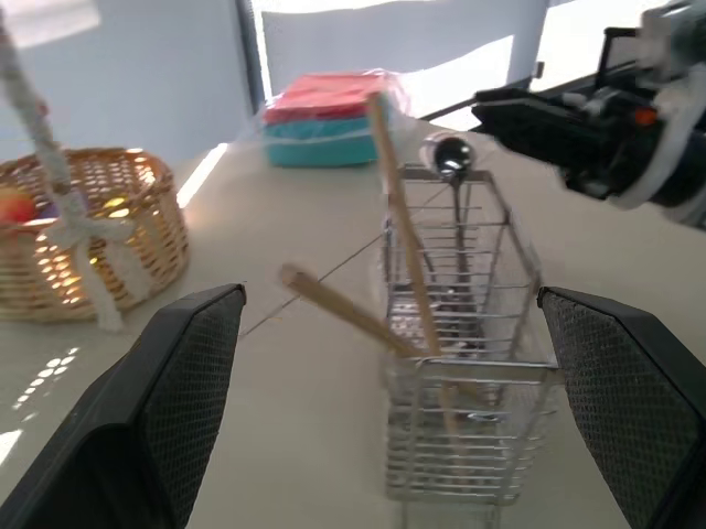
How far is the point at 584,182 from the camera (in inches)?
11.63

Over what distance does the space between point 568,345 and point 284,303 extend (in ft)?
1.125

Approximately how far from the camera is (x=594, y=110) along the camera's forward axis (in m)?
0.276

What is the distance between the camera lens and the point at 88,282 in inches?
14.37

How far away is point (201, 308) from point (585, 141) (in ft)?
0.917

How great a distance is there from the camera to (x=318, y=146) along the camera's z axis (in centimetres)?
62.7

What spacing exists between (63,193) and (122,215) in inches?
1.98

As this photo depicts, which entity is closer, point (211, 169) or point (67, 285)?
point (67, 285)

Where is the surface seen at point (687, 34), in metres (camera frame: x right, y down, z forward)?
(0.192, -0.135, 0.247)

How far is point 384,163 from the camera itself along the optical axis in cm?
22.7

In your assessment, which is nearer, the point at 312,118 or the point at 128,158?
the point at 128,158

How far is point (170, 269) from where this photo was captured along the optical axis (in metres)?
0.437

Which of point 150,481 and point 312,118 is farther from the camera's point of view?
point 312,118

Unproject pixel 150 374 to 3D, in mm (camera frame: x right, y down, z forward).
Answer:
(-28, 15, 62)

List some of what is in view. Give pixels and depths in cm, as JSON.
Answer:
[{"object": "metal spoon", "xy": [452, 158], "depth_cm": 33.2}]

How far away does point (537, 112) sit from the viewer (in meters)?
0.274

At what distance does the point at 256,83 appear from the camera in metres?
1.005
